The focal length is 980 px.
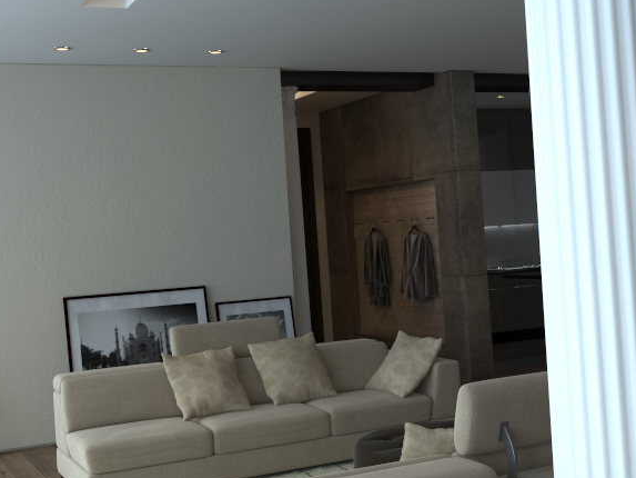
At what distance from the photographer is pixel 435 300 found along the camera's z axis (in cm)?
1010

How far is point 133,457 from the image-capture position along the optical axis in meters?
5.77

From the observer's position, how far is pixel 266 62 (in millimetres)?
8377

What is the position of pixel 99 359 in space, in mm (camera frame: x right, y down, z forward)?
(-1731, 951, 7809)

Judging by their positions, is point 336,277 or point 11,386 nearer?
point 11,386

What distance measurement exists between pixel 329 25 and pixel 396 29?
0.60 m

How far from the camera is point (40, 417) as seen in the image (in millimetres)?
7707

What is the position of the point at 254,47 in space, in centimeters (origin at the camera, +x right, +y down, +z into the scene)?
(-50, -150, 765)

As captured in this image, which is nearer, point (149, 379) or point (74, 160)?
point (149, 379)

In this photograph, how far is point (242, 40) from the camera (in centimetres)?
736

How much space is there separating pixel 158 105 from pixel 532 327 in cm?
637

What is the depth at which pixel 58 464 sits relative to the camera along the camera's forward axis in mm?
6495

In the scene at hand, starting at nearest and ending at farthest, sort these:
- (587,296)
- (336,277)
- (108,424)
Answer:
(587,296) < (108,424) < (336,277)

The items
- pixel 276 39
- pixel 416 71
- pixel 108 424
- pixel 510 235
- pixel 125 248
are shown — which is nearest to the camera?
pixel 108 424

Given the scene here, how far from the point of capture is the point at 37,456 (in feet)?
24.1

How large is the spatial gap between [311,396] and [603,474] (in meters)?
5.66

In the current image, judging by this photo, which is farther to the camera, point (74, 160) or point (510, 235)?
point (510, 235)

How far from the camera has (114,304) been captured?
7.94m

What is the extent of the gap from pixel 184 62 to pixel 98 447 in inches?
142

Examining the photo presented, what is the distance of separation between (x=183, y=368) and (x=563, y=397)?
5449 millimetres

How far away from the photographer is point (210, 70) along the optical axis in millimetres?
8366

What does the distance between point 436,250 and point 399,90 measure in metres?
1.66

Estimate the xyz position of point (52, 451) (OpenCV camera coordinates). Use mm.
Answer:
(-2002, 1601, 7463)
